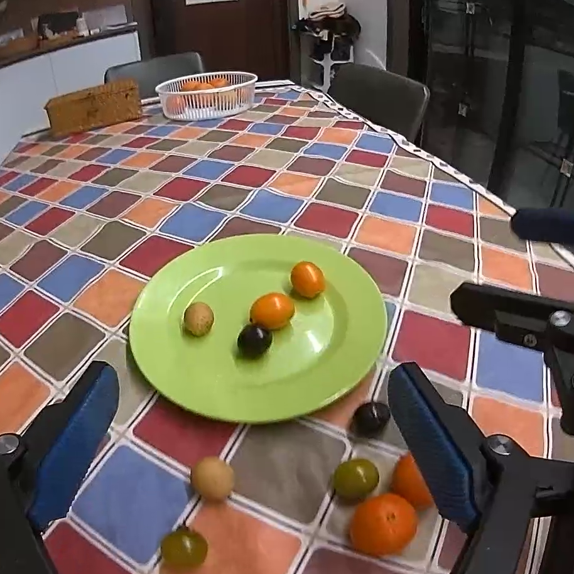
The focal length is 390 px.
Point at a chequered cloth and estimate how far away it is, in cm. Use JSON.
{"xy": [32, 290], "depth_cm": 39.7}
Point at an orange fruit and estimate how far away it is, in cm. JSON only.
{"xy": [384, 522], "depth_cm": 16.7}
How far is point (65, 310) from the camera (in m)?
0.370
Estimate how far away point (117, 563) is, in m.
0.176
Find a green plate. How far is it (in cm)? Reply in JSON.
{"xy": [318, 358], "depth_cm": 30.0}
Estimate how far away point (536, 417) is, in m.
0.230
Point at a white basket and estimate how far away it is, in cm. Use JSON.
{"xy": [227, 100], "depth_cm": 89.2}
